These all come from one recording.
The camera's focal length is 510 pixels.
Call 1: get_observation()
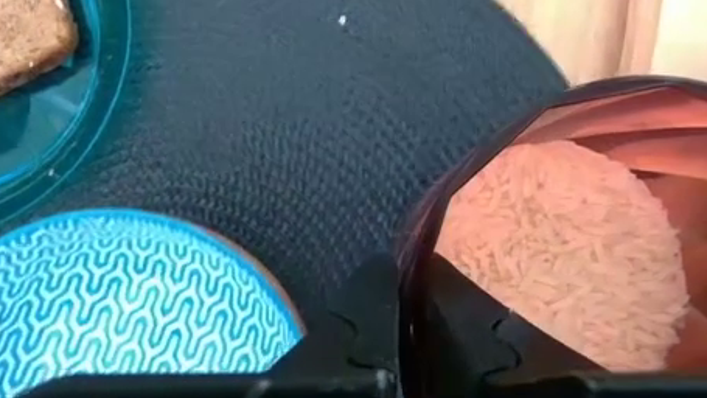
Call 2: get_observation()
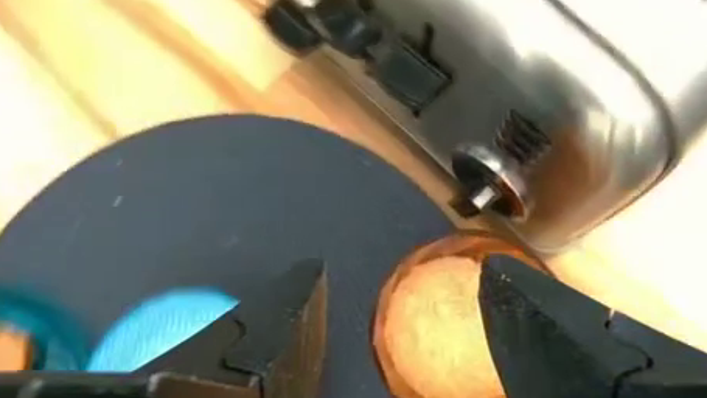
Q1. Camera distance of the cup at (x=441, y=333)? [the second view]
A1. 25.5 centimeters

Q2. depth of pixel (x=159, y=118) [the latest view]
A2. 38.2 centimeters

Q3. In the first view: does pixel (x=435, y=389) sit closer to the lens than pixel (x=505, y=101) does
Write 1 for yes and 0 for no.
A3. 1

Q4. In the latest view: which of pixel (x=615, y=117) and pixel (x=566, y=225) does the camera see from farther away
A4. pixel (x=566, y=225)

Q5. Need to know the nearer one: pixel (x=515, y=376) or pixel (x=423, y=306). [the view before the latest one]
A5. pixel (x=515, y=376)

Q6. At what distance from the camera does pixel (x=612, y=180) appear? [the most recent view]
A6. 20.6 centimeters

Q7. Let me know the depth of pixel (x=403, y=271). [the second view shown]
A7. 24.8 centimeters

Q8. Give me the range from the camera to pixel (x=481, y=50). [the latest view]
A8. 20.4 centimeters

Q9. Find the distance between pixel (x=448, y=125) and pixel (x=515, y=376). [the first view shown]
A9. 15.4 centimeters

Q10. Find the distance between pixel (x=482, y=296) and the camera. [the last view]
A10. 10.9 centimeters

